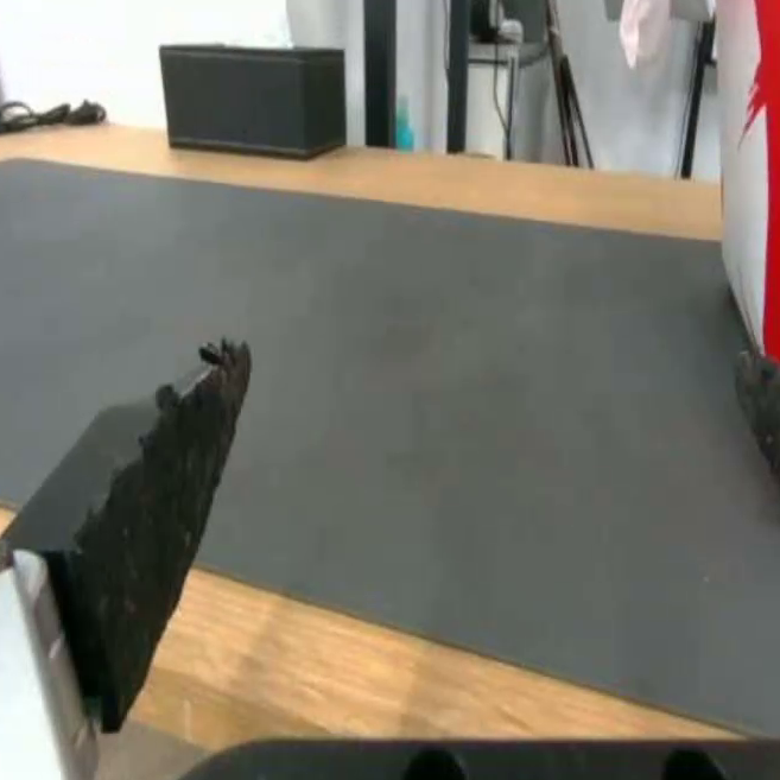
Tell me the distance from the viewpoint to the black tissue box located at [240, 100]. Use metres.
about 0.721 m
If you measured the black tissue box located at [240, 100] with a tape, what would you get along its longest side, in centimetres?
about 23.1 cm
